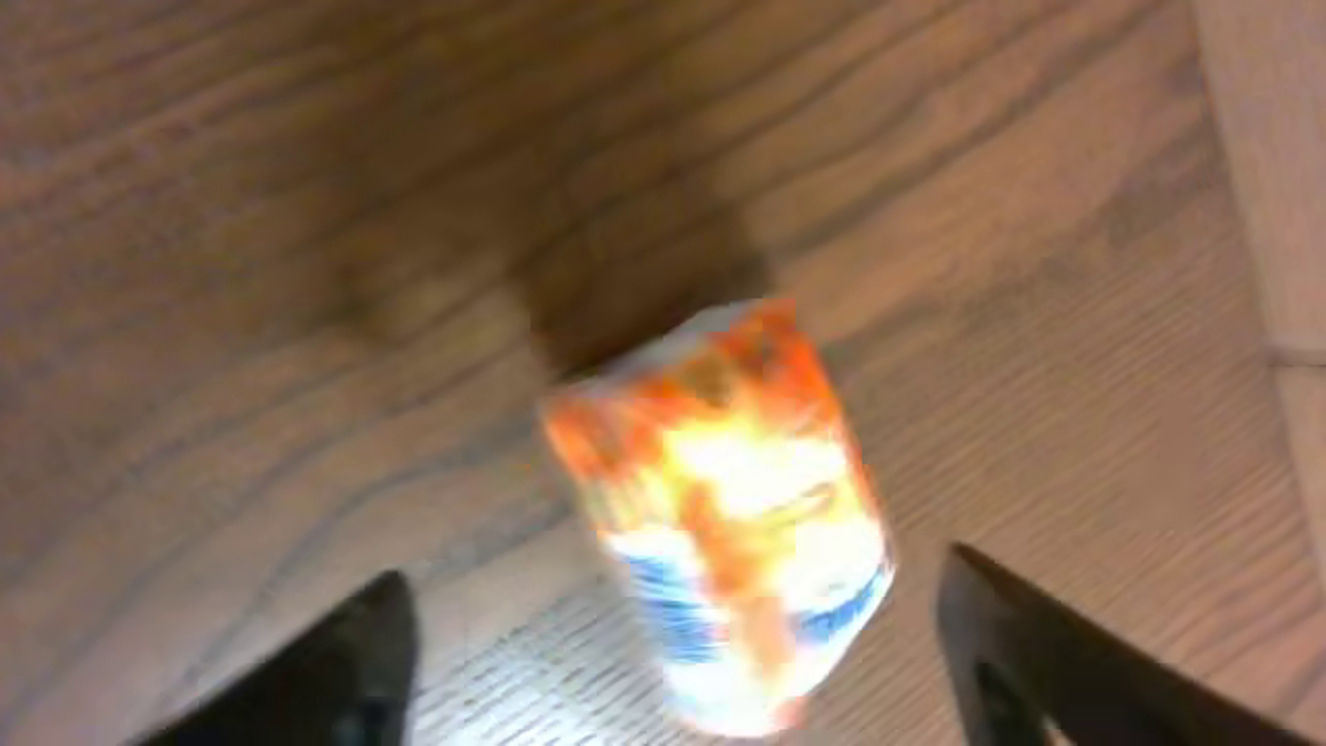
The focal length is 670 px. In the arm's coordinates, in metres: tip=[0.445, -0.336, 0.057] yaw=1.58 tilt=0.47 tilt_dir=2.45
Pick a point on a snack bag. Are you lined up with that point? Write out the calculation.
Snack bag: at (701, 438)
Spot straight below the gripper: (570, 498)
Gap right in the image ≈ 0.016 m
Gap up in the image ≈ 0.021 m
Image right, in the arm's axes = (cos(yaw), sin(yaw)) = (cos(1.58), sin(1.58)) = (-0.009, 1.000)
Image up, in the arm's axes = (-sin(yaw), cos(yaw)) = (-1.000, -0.009)
Move = gap right × image right + gap up × image up = 0.016 × (-0.009, 1.000) + 0.021 × (-1.000, -0.009) = (-0.021, 0.016) m
New position = tip + move = (0.445, -0.336) + (-0.021, 0.016) = (0.424, -0.320) m
Length of the move = √((-0.021)² + 0.016²) = 0.026 m
Lined up (within 0.02 m)? 0.026 ≥ 0.02, so no
